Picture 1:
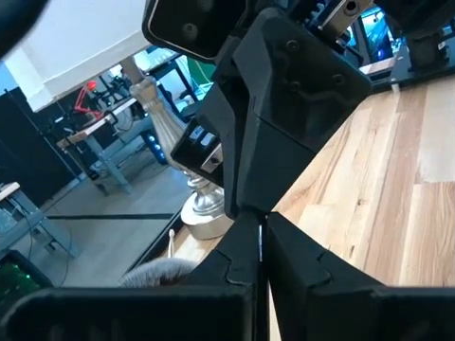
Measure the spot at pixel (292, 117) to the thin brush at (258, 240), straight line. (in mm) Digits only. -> 59
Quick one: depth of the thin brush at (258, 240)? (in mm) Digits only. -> 82
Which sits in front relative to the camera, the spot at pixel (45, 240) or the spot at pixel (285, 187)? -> spot at pixel (285, 187)
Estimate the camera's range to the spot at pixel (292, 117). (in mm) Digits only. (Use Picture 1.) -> 122
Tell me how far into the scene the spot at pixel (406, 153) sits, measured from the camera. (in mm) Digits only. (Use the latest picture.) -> 411
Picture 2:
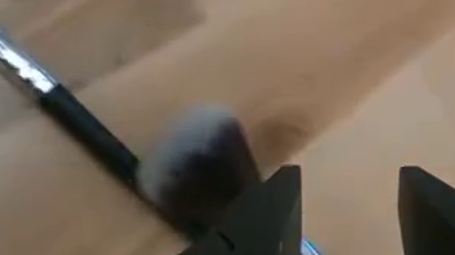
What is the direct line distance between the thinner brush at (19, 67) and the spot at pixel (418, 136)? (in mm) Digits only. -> 115
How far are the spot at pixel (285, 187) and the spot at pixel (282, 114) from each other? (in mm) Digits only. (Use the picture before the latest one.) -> 29
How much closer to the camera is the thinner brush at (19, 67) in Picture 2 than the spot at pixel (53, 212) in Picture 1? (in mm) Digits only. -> 4506
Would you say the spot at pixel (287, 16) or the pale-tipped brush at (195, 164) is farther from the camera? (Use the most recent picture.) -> spot at pixel (287, 16)
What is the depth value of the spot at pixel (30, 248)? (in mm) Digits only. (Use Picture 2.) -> 111
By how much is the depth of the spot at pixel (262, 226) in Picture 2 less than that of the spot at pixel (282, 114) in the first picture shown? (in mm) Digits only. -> 44
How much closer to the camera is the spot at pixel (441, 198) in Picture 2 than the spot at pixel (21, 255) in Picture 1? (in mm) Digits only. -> 2453
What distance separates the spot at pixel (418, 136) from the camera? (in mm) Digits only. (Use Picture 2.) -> 157
